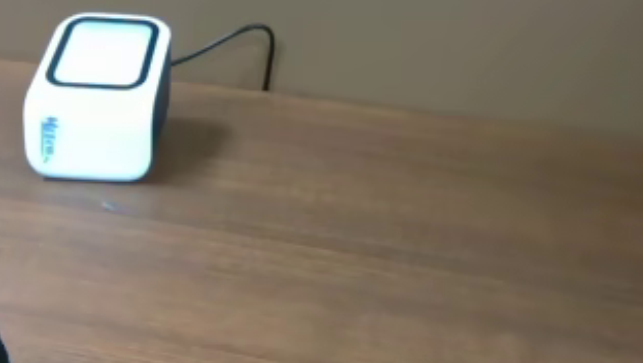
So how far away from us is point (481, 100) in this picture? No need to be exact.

Maybe 624 millimetres.

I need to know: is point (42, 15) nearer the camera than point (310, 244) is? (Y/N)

N

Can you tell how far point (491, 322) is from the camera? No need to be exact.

Close to 388 millimetres.

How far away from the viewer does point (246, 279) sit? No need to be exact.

It's roughly 407 millimetres from the lens.

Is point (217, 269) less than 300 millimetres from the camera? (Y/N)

N

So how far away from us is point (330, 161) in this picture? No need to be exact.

Its depth is about 537 millimetres.

